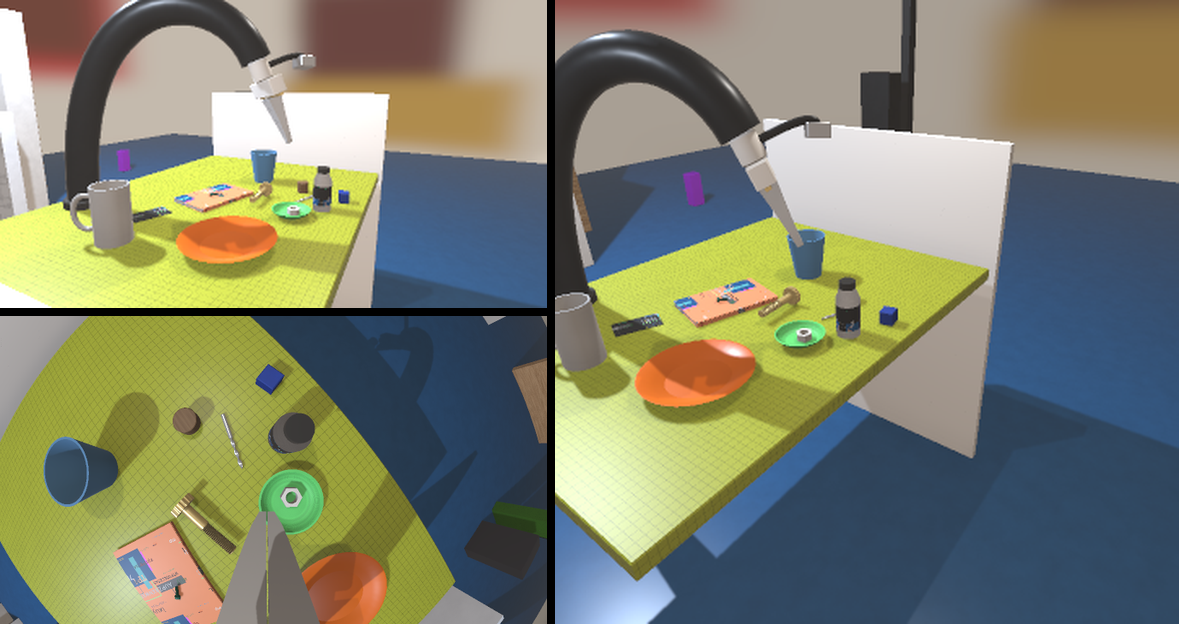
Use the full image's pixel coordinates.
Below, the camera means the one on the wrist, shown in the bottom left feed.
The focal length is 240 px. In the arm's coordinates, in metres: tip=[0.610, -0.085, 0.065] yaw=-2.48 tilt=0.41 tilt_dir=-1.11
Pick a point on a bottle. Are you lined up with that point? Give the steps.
Bottle: at (293, 431)
Spot straight below the gripper: (256, 489)
Offset right in the image ~ 0.031 m
Offset up in the image ~ 0.069 m
Image right, in the arm's axes = (cos(yaw), sin(yaw)) = (cos(-2.48), sin(-2.48)) = (-0.789, -0.614)
Image up, in the arm's axes = (-sin(yaw), cos(yaw)) = (0.614, -0.789)
Move = offset right * image right + offset up * image up = 0.031 * (-0.789, -0.614) + 0.069 * (0.614, -0.789) = (0.018, -0.073) m
Goal = tip + move = (0.610, -0.085) + (0.018, -0.073) = (0.628, -0.158) m
Distance to move = sqrt(0.018**2 + (-0.073)**2) = 0.075 m
Lined up (within 0.02 m)? 0.075 >= 0.02, so no
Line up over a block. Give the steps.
Block: at (269, 378)
Spot straight below the gripper: (256, 489)
Offset right in the image ~ 0.016 m
Offset up in the image ~ 0.150 m
Image right, in the arm's axes = (cos(yaw), sin(yaw)) = (cos(-2.48), sin(-2.48)) = (-0.789, -0.614)
Image up, in the arm's axes = (-sin(yaw), cos(yaw)) = (0.614, -0.789)
Move = offset right * image right + offset up * image up = 0.016 * (-0.789, -0.614) + 0.150 * (0.614, -0.789) = (0.079, -0.128) m
Goal = tip + move = (0.610, -0.085) + (0.079, -0.128) = (0.689, -0.213) m
Distance to move = sqrt(0.079**2 + (-0.128)**2) = 0.150 m
Already lined up (within 0.02 m)? 0.150 >= 0.02, so no
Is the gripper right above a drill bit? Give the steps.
Drill bit: at (231, 438)
Spot straight below the gripper: (256, 489)
Offset right in the image ~ -0.035 m
Offset up in the image ~ 0.072 m
Image right, in the arm's axes = (cos(yaw), sin(yaw)) = (cos(-2.48), sin(-2.48)) = (-0.789, -0.614)
Image up, in the arm's axes = (-sin(yaw), cos(yaw)) = (0.614, -0.789)
Move = offset right * image right + offset up * image up = -0.035 * (-0.789, -0.614) + 0.072 * (0.614, -0.789) = (0.072, -0.035) m
Goal = tip + move = (0.610, -0.085) + (0.072, -0.035) = (0.682, -0.120) m
Distance to move = sqrt(0.072**2 + (-0.035)**2) = 0.080 m
Lined up (within 0.02 m)? 0.080 >= 0.02, so no
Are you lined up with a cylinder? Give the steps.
Cylinder: at (186, 421)
Spot straight below the gripper: (256, 489)
Offset right in the image ~ -0.093 m
Offset up in the image ~ 0.091 m
Image right, in the arm's axes = (cos(yaw), sin(yaw)) = (cos(-2.48), sin(-2.48)) = (-0.789, -0.614)
Image up, in the arm's axes = (-sin(yaw), cos(yaw)) = (0.614, -0.789)
Move = offset right * image right + offset up * image up = -0.093 * (-0.789, -0.614) + 0.091 * (0.614, -0.789) = (0.129, -0.015) m
Goal = tip + move = (0.610, -0.085) + (0.129, -0.015) = (0.739, -0.100) m
Distance to move = sqrt(0.129**2 + (-0.015)**2) = 0.130 m
Lined up (within 0.02 m)? 0.130 >= 0.02, so no
